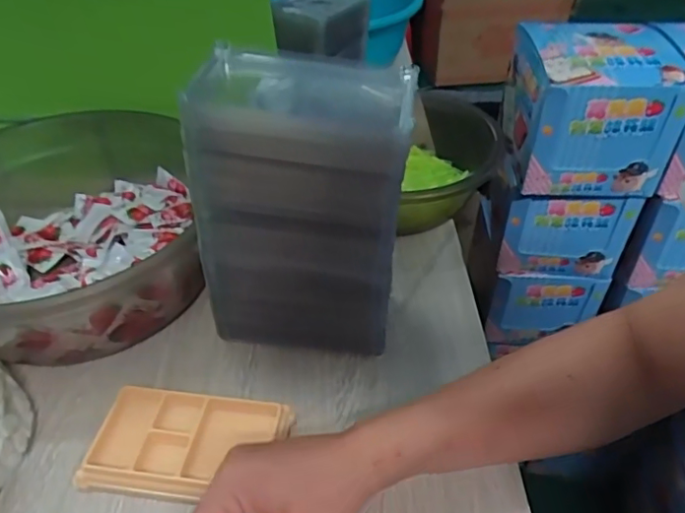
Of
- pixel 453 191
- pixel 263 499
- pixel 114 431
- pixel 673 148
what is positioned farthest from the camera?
pixel 673 148

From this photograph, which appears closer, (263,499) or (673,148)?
(263,499)

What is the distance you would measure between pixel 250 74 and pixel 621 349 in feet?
0.999

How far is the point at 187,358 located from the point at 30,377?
128mm

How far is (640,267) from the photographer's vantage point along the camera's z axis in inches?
27.19

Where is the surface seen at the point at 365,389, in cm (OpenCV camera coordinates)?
(1.8, 10.6, 45.1)

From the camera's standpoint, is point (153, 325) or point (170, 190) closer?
point (153, 325)

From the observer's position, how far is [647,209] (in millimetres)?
654

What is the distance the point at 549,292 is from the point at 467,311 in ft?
0.915

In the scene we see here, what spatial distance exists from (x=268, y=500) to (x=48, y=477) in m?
0.206

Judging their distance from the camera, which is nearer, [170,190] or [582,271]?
[170,190]

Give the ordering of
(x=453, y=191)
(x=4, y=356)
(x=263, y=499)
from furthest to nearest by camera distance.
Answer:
(x=453, y=191) > (x=4, y=356) > (x=263, y=499)

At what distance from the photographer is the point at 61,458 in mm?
420

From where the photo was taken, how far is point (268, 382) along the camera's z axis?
1.531 feet

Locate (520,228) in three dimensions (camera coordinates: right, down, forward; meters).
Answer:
(0.216, -0.033, 0.685)

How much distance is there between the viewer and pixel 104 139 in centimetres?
62.8

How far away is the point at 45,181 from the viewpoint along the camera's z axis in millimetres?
680

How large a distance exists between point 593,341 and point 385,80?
22.1cm

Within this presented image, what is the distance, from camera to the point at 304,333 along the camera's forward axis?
0.464 meters

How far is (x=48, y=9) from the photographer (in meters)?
0.627

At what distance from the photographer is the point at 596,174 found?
61.6 cm

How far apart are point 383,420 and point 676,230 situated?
19.21 inches

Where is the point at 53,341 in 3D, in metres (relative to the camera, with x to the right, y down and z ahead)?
(-0.226, 0.066, 0.442)
